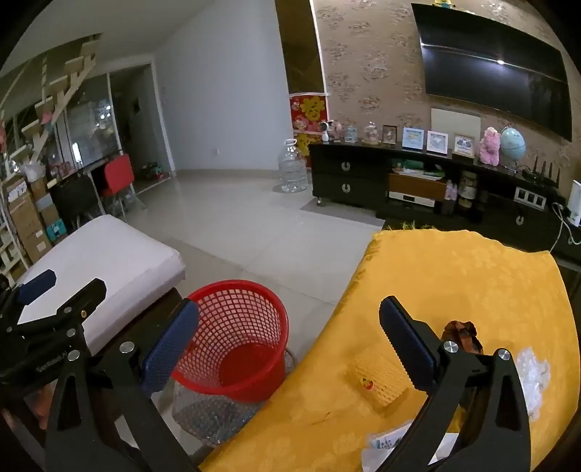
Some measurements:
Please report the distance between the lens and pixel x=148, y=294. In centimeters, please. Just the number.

41.6

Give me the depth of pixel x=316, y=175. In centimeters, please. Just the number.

136.5

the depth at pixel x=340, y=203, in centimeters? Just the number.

149.1

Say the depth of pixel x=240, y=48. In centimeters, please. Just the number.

152.4

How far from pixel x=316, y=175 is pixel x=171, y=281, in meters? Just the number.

1.118

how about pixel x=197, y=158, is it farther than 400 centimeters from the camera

No

